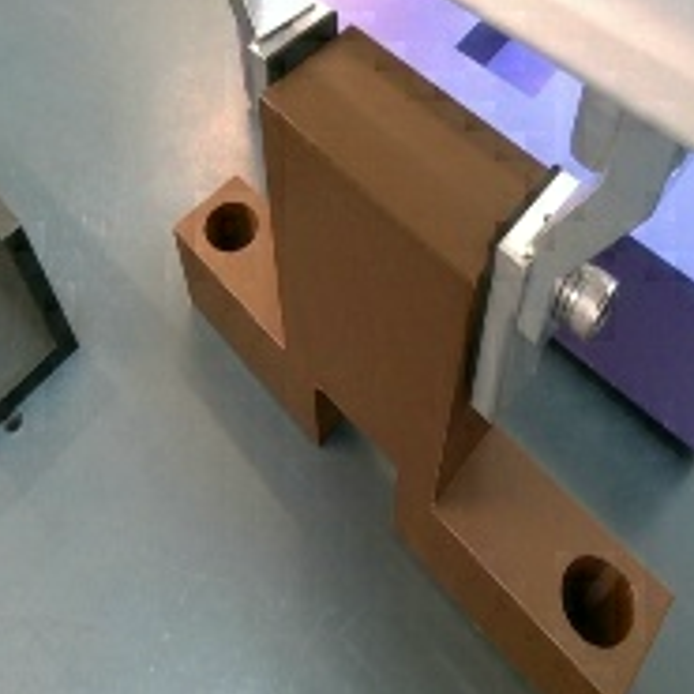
whats closer to the camera the spot at x=579, y=665 or the spot at x=290, y=369
Answer in a sentence.
=> The spot at x=579, y=665 is closest.
Give me the range from the camera to the spot at x=31, y=650. Round it. Tell me briefly.
=> 7 inches or so.
Checking: how far is the spot at x=350, y=166 from my camera right now? Round it. Answer in a sentence.
=> The depth is 5 inches.
How far does the spot at x=31, y=650 sit from the spot at x=290, y=369? Round it. Answer in a sentence.
=> My estimate is 4 inches.
Under 6 inches from the camera, the spot at x=688, y=553?
=> no
Find the depth of the spot at x=590, y=249. Round it. Answer in a sentence.
=> The camera is 4 inches from the spot at x=590, y=249.
